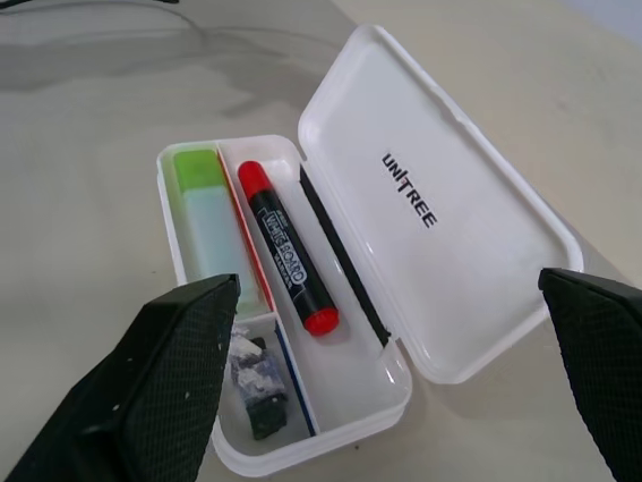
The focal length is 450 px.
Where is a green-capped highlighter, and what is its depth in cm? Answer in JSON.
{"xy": [215, 234], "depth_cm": 23.9}
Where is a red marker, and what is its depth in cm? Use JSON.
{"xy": [315, 307], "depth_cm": 21.2}
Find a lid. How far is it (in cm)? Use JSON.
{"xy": [448, 237], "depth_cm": 20.8}
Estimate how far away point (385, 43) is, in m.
0.245
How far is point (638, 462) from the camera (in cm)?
6.8
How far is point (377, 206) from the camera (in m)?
0.244
